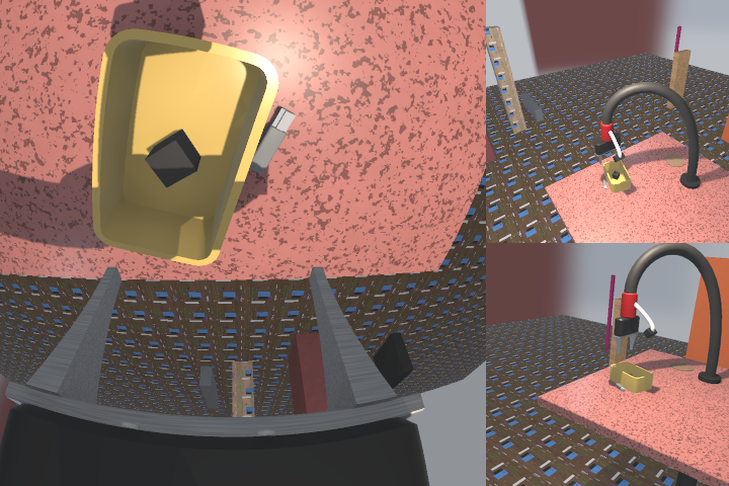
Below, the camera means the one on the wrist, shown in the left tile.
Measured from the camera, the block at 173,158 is 17.9 centimetres away.
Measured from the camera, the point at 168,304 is 179.0 centimetres away.
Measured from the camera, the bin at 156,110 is 18.1 centimetres away.
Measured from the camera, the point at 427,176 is 22.0 centimetres away.
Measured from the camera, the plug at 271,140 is 19.1 centimetres away.
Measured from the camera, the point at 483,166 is 20.8 centimetres away.
